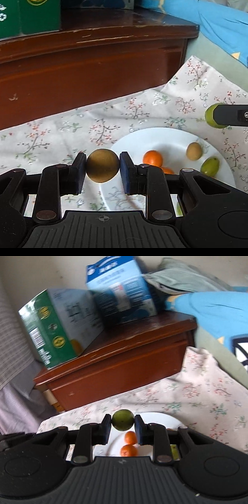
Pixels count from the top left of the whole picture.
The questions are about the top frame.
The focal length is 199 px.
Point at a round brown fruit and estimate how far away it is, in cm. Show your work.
Position in the image: (102, 169)
Edges: (103, 148), (103, 182)
Span in the image = 182 - 148 = 34 px
Real span ~ 2.6 cm
Distance = focal length * real span / span in the image = 199 * 2.6 / 34 = 15.2 cm
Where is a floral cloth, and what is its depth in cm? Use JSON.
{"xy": [50, 138], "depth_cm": 33.2}
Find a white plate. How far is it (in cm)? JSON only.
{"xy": [130, 143], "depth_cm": 31.9}
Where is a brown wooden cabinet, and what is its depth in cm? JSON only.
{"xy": [77, 64], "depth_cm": 33.0}
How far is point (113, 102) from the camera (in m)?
0.41
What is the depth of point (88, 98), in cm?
38.5
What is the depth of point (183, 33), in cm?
37.9
